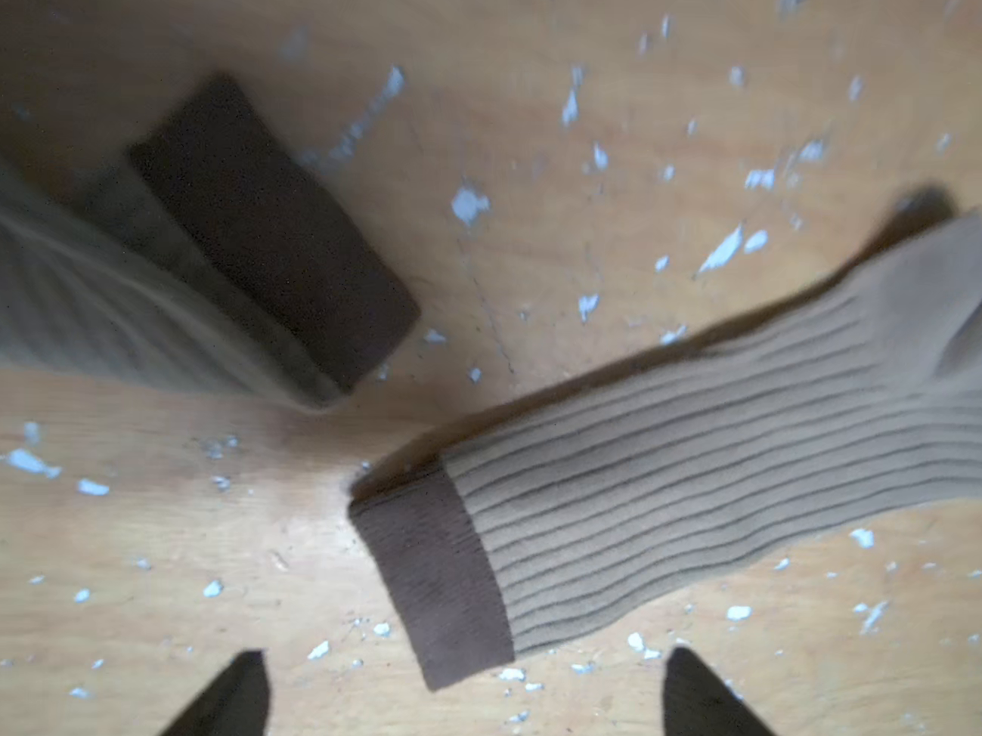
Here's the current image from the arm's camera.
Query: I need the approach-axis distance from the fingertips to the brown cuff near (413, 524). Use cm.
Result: ~5 cm
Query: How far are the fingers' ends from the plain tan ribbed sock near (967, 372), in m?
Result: ~0.19 m
